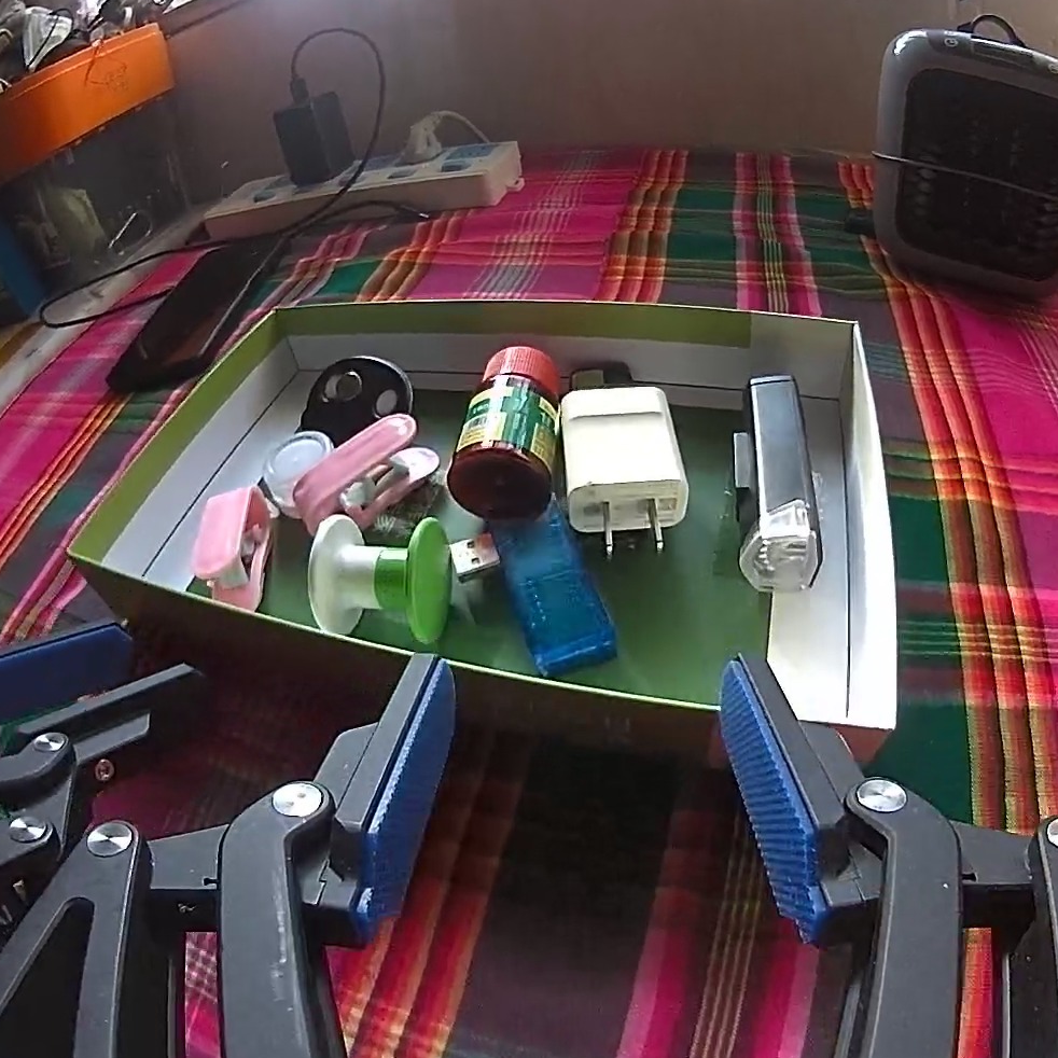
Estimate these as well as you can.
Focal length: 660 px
**Question:** Please say whether the charger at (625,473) is too wide for gripper fingers that open to 3 inches. (yes/no)
**Answer:** No

**Question:** In the camera's frame, what displacement brings the charger at (625,473) to where the green-rimmed white box at (684,609) is? Give left/right, up/down and forward/back.
**Answer:** 0.7 inches to the right, then 1.5 inches down, then 0.1 inches forward

